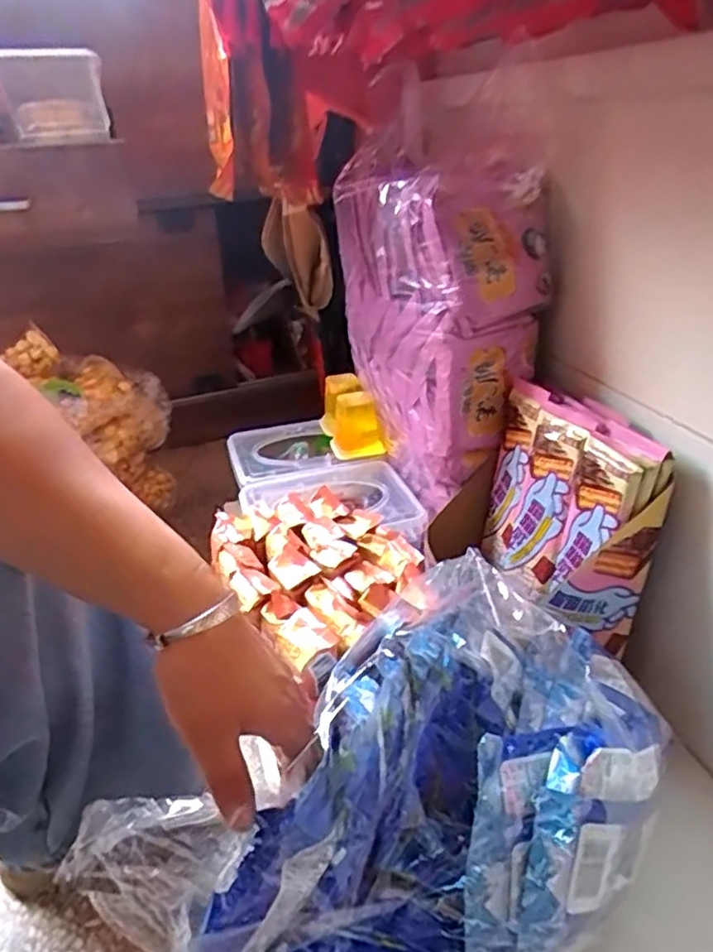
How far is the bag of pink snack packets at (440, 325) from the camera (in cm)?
77.7
